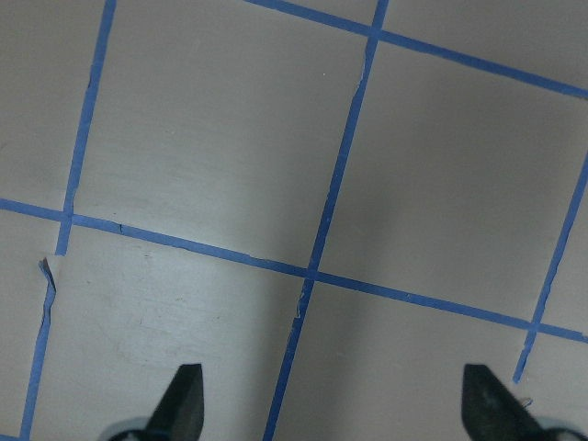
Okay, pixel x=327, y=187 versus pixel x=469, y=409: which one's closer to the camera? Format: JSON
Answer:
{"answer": "pixel x=469, y=409"}
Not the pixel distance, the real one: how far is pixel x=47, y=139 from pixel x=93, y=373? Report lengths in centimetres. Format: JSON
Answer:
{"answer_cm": 23.6}
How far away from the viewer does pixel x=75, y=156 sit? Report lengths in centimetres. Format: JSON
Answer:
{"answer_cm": 40.6}
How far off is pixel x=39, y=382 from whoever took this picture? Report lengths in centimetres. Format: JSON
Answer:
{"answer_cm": 42.8}
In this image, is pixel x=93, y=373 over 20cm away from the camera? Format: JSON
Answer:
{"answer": true}
